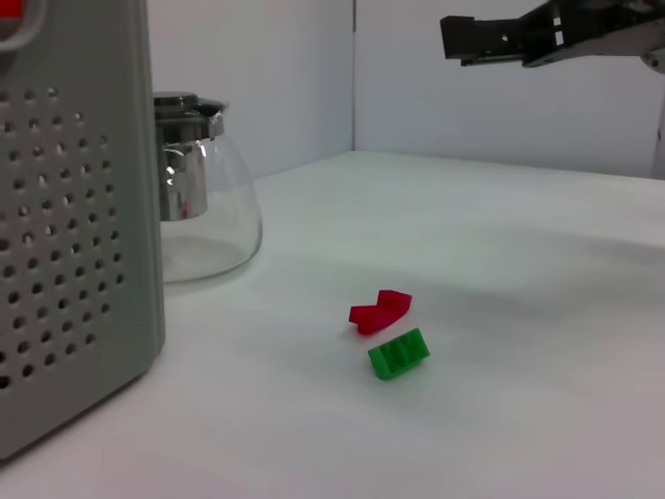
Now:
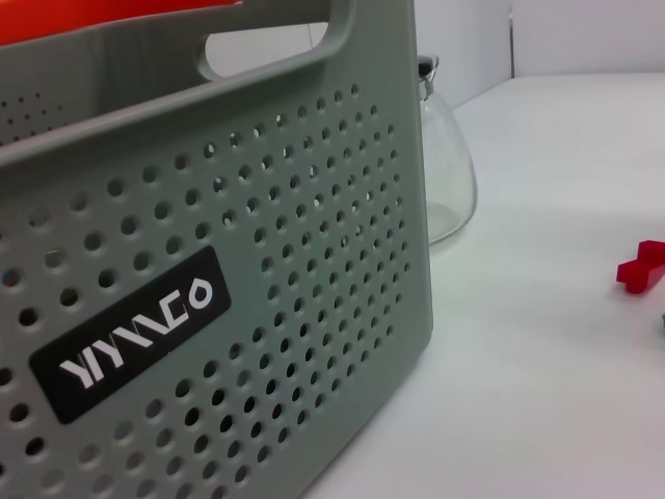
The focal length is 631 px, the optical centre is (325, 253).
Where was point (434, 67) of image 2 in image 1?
[221, 109]
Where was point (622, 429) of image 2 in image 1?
[296, 447]
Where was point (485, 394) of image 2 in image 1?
[189, 412]
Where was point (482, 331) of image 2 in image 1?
[216, 357]
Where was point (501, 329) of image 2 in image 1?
[234, 356]
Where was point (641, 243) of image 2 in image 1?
[381, 291]
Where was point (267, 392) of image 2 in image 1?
out of view
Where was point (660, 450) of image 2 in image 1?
[319, 466]
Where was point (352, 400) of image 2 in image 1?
[29, 404]
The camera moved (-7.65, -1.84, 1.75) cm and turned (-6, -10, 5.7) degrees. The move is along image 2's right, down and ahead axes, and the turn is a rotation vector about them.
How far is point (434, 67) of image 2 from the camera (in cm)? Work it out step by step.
In image 1: (221, 109)
Lens distortion: small
Without the rotation = (221, 109) rotated by (6, 10, -5.7) degrees = (313, 46)
Shift in x = 313 - 434 = -121 px
Pixels from centre = 313 - 325 = -12 px
Depth = (focal length · move right - pixels from centre · move ahead) / shift = (631 · (-7.65) - (-12) · 1.75) / (-121) = (-4827.15 - (-21)) / (-121) = -4806.15 / (-121) = 39.7 cm
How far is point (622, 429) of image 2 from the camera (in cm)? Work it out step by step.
In image 1: (296, 447)
Lens distortion: small
Without the rotation = (296, 447) rotated by (6, 10, -5.7) degrees = (422, 375)
Shift in x = 422 - 622 = -200 px
Pixels from centre = 422 - 325 = 97 px
Depth = (focal length · move right - pixels from centre · move ahead) / shift = (631 · (-7.65) - 97 · 1.75) / (-200) = (-4827.15 - 169.75) / (-200) = -4996.9 / (-200) = 25.0 cm
